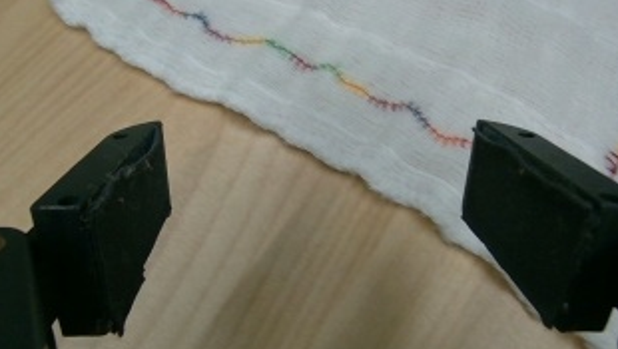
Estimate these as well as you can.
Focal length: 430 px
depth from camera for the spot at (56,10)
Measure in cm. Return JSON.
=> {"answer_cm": 17.7}
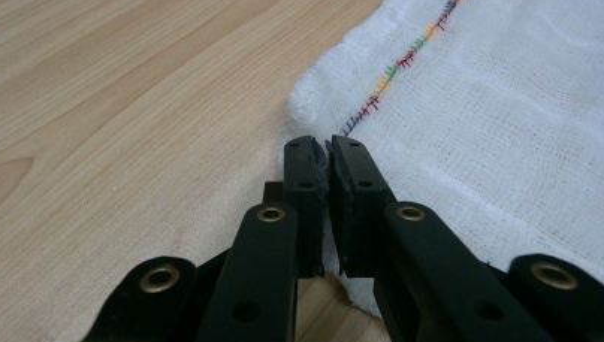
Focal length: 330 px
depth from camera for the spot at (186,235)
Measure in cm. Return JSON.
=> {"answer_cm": 10.5}
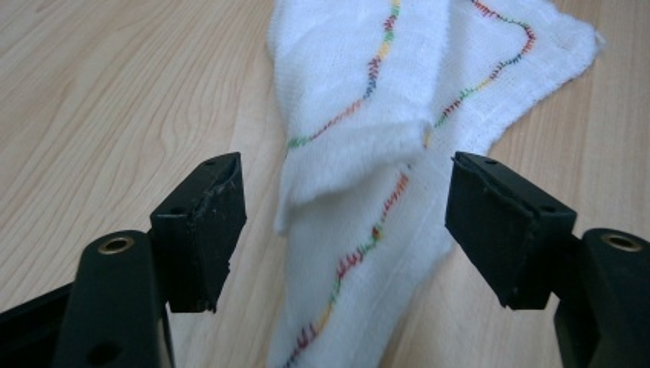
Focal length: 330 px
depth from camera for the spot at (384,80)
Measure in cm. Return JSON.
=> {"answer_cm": 14.7}
